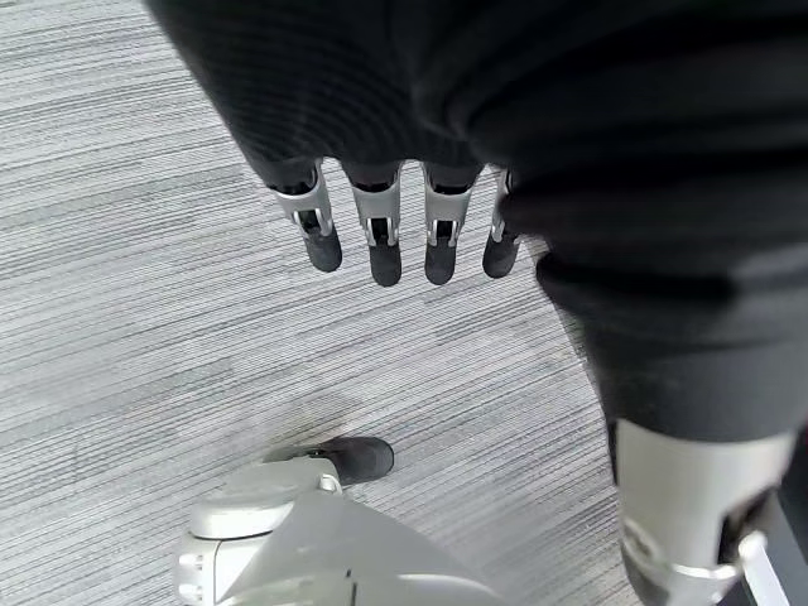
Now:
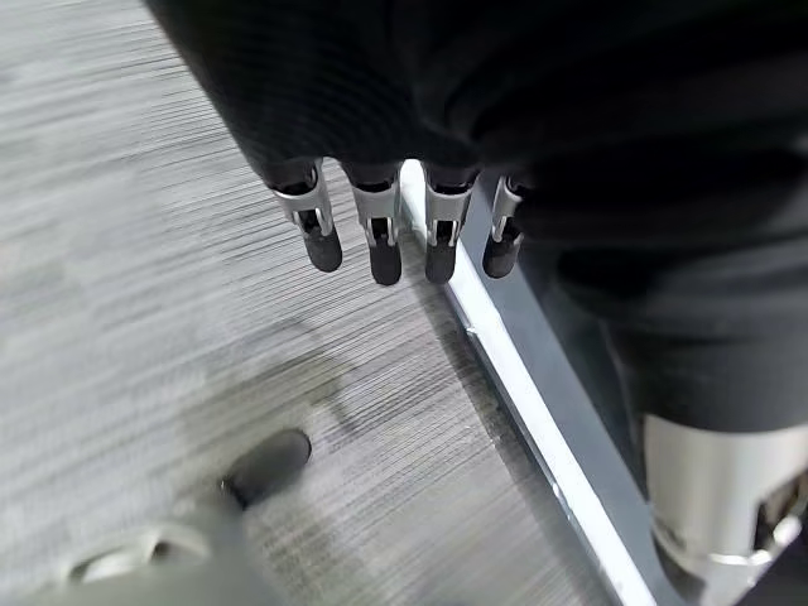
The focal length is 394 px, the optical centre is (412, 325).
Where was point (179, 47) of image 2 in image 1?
on the gripper
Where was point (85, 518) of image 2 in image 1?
[244, 363]
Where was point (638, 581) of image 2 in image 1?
hidden
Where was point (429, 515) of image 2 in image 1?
[520, 412]
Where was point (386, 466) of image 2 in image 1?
[485, 364]
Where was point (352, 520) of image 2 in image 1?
[454, 404]
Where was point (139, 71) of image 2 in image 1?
hidden
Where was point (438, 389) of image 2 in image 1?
[534, 307]
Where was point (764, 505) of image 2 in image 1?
on the gripper
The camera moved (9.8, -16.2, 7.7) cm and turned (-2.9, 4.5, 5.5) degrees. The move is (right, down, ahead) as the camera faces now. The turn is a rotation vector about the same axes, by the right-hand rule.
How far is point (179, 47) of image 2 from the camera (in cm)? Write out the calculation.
Same point in image 1: it moves with the camera, so can't triangulate
Depth: about 6.2 cm
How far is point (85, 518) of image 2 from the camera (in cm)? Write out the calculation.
Same point in image 1: (244, 363)
Lens distortion: small
Corrected for the turn = (244, 363) rotated by (2.9, -4.5, -5.5) degrees = (211, 362)
Parallax in y = 362 - 518 = -156 px
Pixels from centre = 362 - 325 = 37 px
Depth = (focal length * move down - pixels from centre * move ahead) / parallax = (394 * (-16.2) - 37 * 7.7) / (-156) = (-6382.8 - 284.9) / (-156) = -6667.7 / (-156) = 42.7 cm
